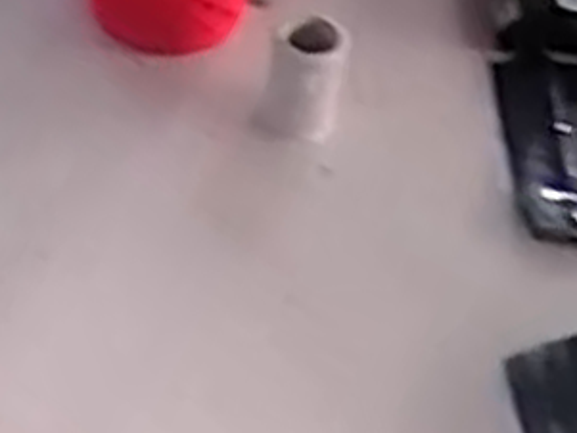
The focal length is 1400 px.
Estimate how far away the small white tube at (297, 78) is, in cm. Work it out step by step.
Opposite edges: (319, 15), (292, 138)
True size ≈ 7.1 cm
Size in the image = √((319 - 292)² + (138 - 15)²) = 126 px
Distance from the camera = focal length × true size / size in the image = 1400 × 7.1 / 126 = 78.9 cm
